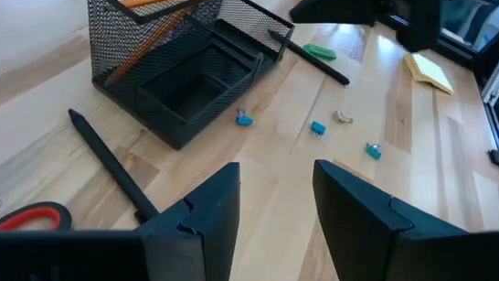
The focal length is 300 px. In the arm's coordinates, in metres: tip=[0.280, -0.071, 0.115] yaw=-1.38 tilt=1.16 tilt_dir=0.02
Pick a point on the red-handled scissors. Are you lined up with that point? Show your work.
Red-handled scissors: at (49, 210)
Spot straight below the gripper: (196, 279)
Error right in the image ≈ -0.100 m
Error up in the image ≈ 0.027 m
Image right, in the arm's axes = (cos(yaw), sin(yaw)) = (cos(-1.38), sin(-1.38)) = (0.190, -0.982)
Image up, in the arm's axes = (-sin(yaw), cos(yaw)) = (0.982, 0.190)
Move = error right × image right + error up × image up = -0.100 × (0.190, -0.982) + 0.027 × (0.982, 0.190) = (0.008, 0.103) m
Target = tip + move = (0.280, -0.071) + (0.008, 0.103) = (0.288, 0.032) m
Distance to move = √(0.008² + 0.103²) = 0.103 m
Lined up (within 0.02 m)? 0.103 ≥ 0.02, so no
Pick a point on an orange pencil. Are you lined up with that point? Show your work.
Orange pencil: at (163, 29)
Spot straight below the gripper: (196, 279)
Error right in the image ≈ -0.066 m
Error up in the image ≈ 0.143 m
Image right, in the arm's axes = (cos(yaw), sin(yaw)) = (cos(-1.38), sin(-1.38)) = (0.190, -0.982)
Image up, in the arm's axes = (-sin(yaw), cos(yaw)) = (0.982, 0.190)
Move = error right × image right + error up × image up = -0.066 × (0.190, -0.982) + 0.143 × (0.982, 0.190) = (0.128, 0.092) m
Target = tip + move = (0.280, -0.071) + (0.128, 0.092) = (0.408, 0.021) m
Distance to move = √(0.128² + 0.092²) = 0.158 m
Lined up (within 0.02 m)? 0.158 ≥ 0.02, so no
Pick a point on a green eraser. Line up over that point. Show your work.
Green eraser: at (323, 53)
Spot straight below the gripper: (196, 279)
Error right in the image ≈ 0.143 m
Error up in the image ≈ 0.318 m
Image right, in the arm's axes = (cos(yaw), sin(yaw)) = (cos(-1.38), sin(-1.38)) = (0.190, -0.982)
Image up, in the arm's axes = (-sin(yaw), cos(yaw)) = (0.982, 0.190)
Move = error right × image right + error up × image up = 0.143 × (0.190, -0.982) + 0.318 × (0.982, 0.190) = (0.339, -0.080) m
Target = tip + move = (0.280, -0.071) + (0.339, -0.080) = (0.619, -0.151) m
Distance to move = √(0.339² + (-0.080)²) = 0.348 m
Lined up before moving (within 0.02 m)? 0.348 ≥ 0.02, so no
